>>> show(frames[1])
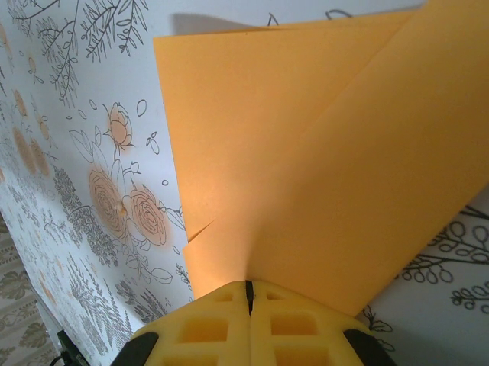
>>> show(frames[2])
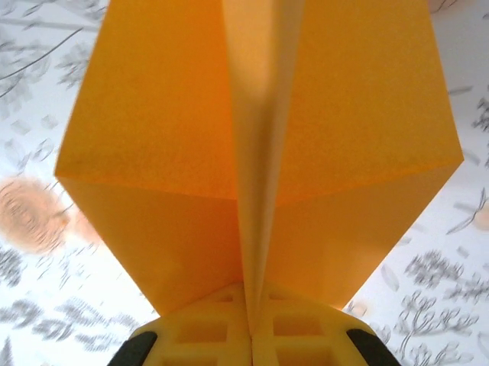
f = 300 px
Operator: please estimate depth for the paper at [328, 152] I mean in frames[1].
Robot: 6.0 cm
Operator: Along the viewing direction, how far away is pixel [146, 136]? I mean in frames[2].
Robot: 5.7 cm
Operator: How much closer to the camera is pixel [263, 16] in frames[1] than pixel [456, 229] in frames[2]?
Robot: 6.7 cm
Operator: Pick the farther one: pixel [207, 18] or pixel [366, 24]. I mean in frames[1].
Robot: pixel [207, 18]
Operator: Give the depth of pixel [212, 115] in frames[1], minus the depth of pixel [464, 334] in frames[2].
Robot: -6.3 cm
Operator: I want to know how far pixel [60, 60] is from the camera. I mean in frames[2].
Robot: 12.9 cm
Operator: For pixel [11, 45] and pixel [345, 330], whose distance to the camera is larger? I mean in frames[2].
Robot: pixel [11, 45]
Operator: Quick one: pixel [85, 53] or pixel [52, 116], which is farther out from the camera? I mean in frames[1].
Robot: pixel [52, 116]
